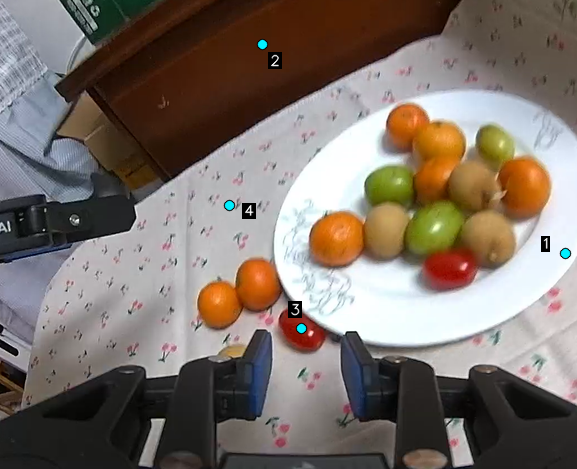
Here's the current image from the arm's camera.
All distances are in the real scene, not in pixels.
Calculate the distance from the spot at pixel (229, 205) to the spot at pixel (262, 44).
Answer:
17.6 centimeters.
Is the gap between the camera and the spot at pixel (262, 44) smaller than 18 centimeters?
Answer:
No.
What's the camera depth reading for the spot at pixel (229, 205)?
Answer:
35.3 centimeters.
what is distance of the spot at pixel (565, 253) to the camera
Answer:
16.6 centimeters.
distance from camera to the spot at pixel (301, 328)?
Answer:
21.7 centimeters.
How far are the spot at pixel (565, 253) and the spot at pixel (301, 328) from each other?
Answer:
14.1 centimeters.
